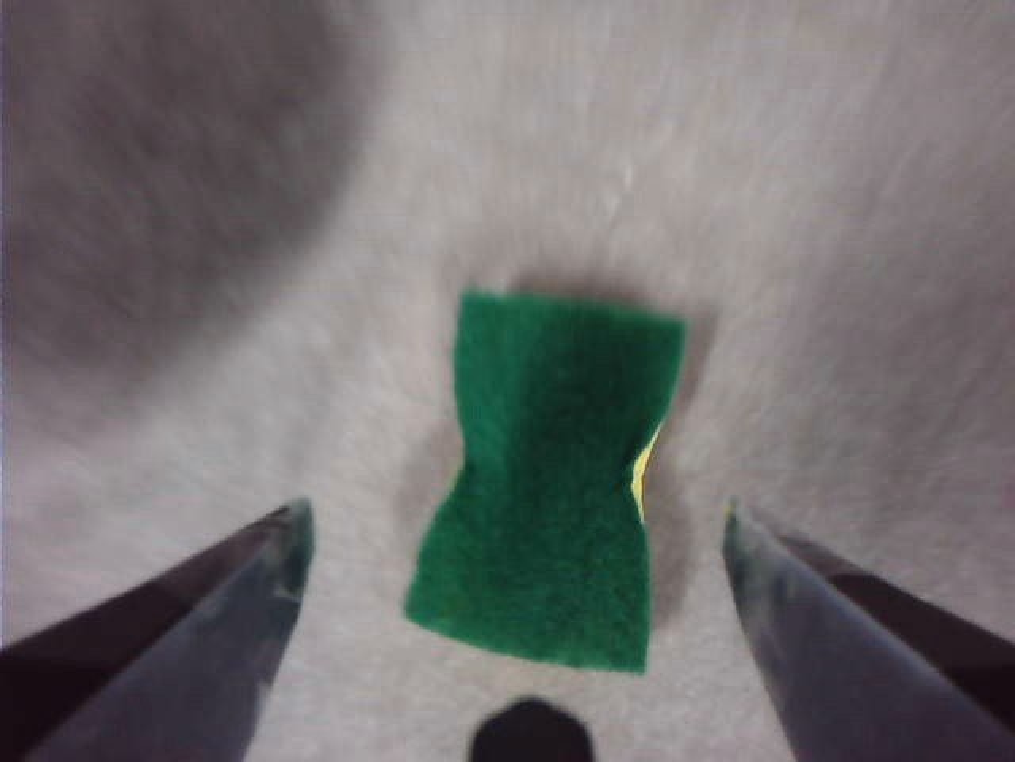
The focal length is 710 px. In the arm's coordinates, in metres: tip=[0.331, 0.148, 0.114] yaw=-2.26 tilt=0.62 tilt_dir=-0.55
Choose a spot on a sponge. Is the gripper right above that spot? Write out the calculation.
Sponge: pixel (549, 478)
Spot straight below the gripper: (539, 530)
Offset right in the image ≈ 0.002 m
Offset up in the image ≈ 0.015 m
Image right, in the arm's axes = (cos(yaw), sin(yaw)) = (cos(-2.26), sin(-2.26)) = (-0.636, -0.772)
Image up, in the arm's axes = (-sin(yaw), cos(yaw)) = (0.772, -0.636)
Move = offset right × image right + offset up × image up = 0.002 × (-0.636, -0.772) + 0.015 × (0.772, -0.636) = (0.010, -0.011) m
Goal = tip + move = (0.331, 0.148) + (0.010, -0.011) = (0.341, 0.137) m
Distance to move = √(0.010² + (-0.011)²) = 0.015 m
Lined up (within 0.02 m)? 0.015 < 0.02, so yes
